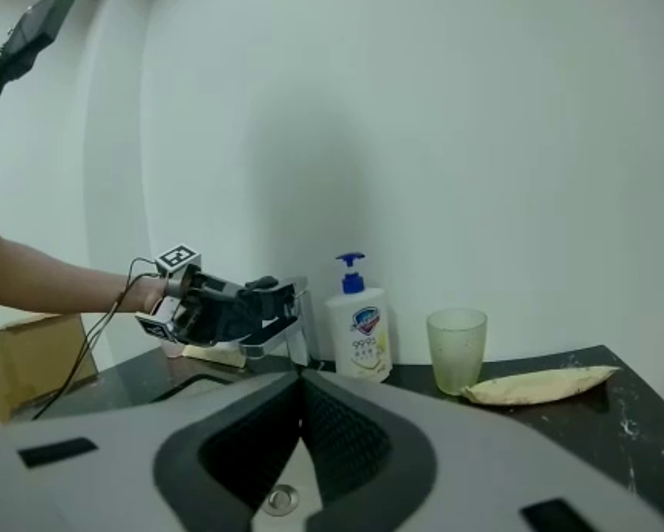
(1) Determine the distance from the white faucet at (293, 316) to the green cup at (454, 348).
Solution: ~9.3 inches
(2) Is the soap pump bottle at (356, 319) or the green cup at (454, 348) the nearer one?
Solution: the green cup
(3) Along the viewing direction, how far away is the white faucet at (293, 316)?
Solution: ~14.4 inches
(4) Give me the depth of the spot at pixel (154, 216).
Solution: ~23.0 inches
(5) Of the two, the spot at pixel (129, 192) and the spot at pixel (365, 151), which is closest to the camera?
Solution: the spot at pixel (365, 151)
(6) Need depth of the spot at pixel (453, 299) from the camera.
Solution: ~14.6 inches
(7) I'm trying to figure out if the spot at pixel (247, 230) or the spot at pixel (385, 215) is closer to the camera. Which?
Solution: the spot at pixel (385, 215)
